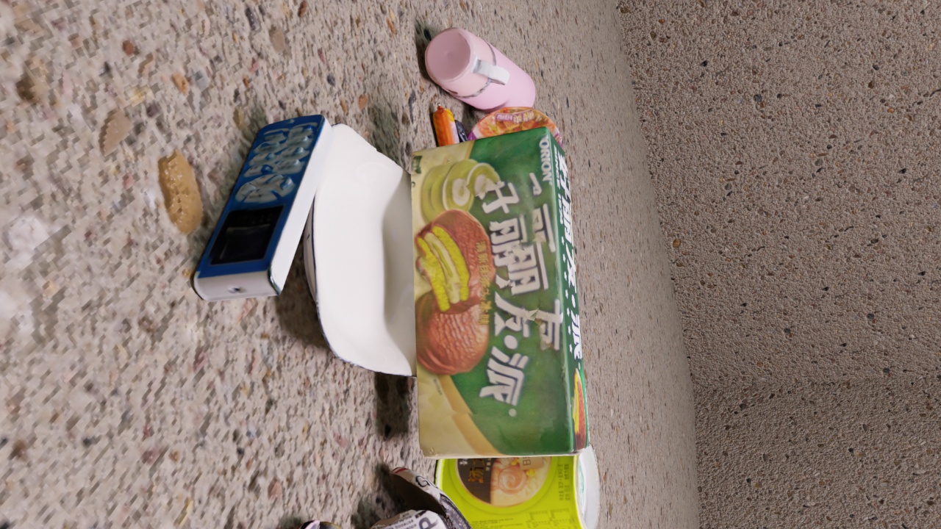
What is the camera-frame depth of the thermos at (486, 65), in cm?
73.5
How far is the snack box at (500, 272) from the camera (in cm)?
51.3
